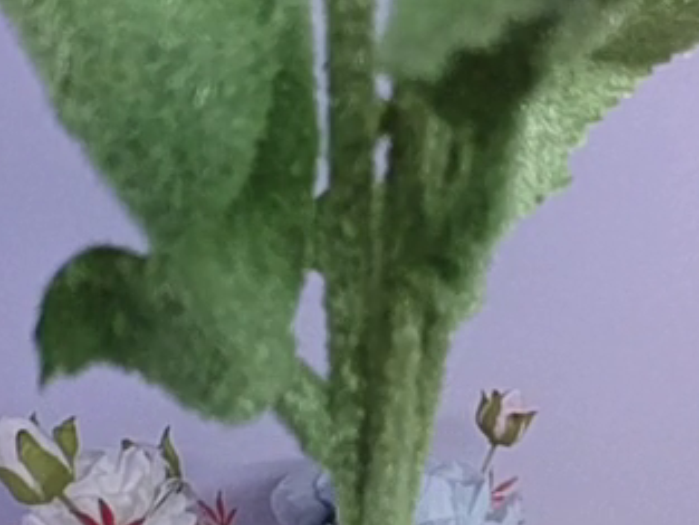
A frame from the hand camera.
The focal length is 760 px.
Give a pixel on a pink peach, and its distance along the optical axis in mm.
Not in the image

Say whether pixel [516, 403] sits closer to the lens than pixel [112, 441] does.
Yep

